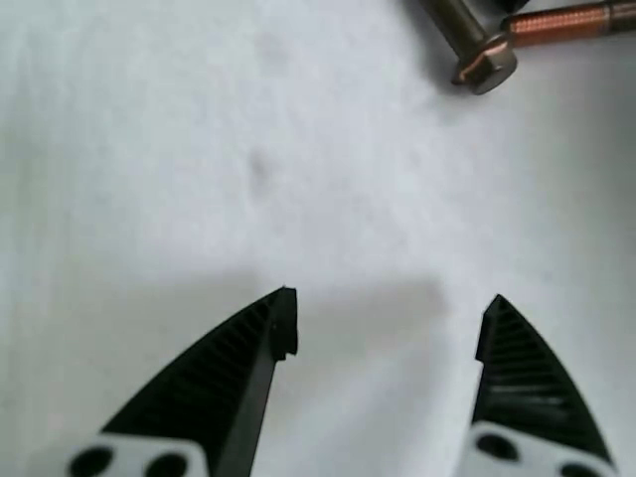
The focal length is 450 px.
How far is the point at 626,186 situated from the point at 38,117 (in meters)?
0.206

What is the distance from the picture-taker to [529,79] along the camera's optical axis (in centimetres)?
15.5

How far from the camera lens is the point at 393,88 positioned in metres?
0.159

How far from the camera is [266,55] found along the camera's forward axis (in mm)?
162

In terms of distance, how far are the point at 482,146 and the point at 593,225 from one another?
0.044 m

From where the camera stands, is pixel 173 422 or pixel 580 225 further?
pixel 580 225

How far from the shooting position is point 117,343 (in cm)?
15.5

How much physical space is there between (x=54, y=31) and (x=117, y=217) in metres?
0.074

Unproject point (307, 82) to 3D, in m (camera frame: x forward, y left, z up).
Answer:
(0.160, 0.004, 0.056)

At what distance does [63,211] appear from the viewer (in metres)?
0.161

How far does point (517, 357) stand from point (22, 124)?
0.177 m

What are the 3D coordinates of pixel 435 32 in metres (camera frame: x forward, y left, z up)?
(0.160, -0.042, 0.074)

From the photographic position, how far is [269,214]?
156 mm

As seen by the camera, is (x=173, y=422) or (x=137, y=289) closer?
(x=173, y=422)

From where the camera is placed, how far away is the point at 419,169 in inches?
6.10

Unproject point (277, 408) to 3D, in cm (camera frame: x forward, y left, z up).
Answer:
(14.8, 1.3, -5.6)

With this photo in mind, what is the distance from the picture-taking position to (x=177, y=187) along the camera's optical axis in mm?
160

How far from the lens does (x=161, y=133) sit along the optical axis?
161mm

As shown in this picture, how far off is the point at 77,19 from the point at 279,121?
0.284ft

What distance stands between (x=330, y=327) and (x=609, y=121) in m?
0.117
